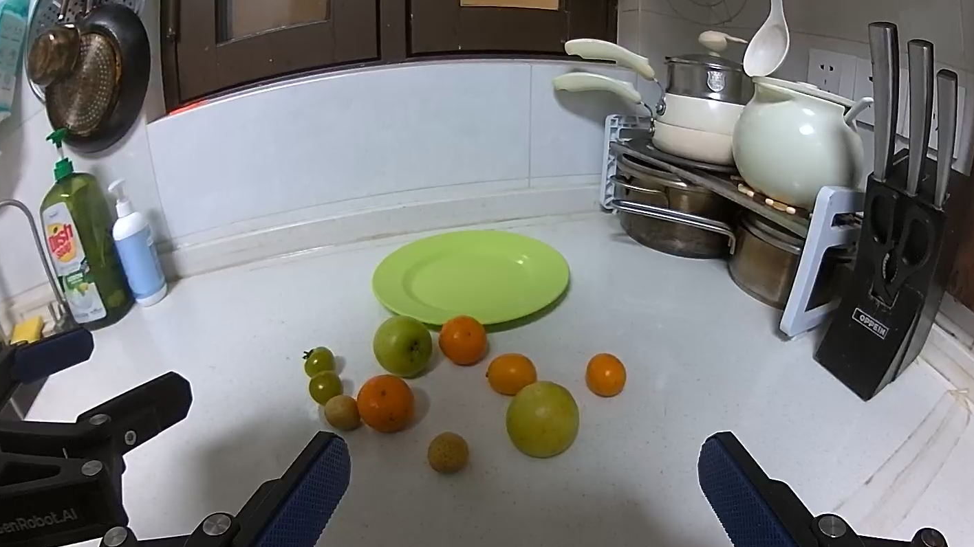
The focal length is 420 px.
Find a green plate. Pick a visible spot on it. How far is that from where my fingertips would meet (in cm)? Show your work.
Where the fingertips would meet: pixel (529, 423), depth ~ 12.9 cm
Green plate: pixel (493, 277), depth ~ 48.9 cm
Ahead = object depth - fingertip depth = 48.9 - 12.9 = 36.0 cm
Right of the fingertips ~ -3.8 cm
Down from the fingertips ~ -7.1 cm
Total distance = sqrt(ahead**2 + right**2 + down**2) = sqrt(36.0**2 + (-3.8)**2 + (-7.1)**2) = 36.9 cm
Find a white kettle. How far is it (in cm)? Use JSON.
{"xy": [795, 137], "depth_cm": 32.6}
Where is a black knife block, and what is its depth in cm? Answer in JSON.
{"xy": [871, 339], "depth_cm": 29.8}
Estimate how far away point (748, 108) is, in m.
0.379
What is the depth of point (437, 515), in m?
0.236
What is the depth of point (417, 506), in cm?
24.1
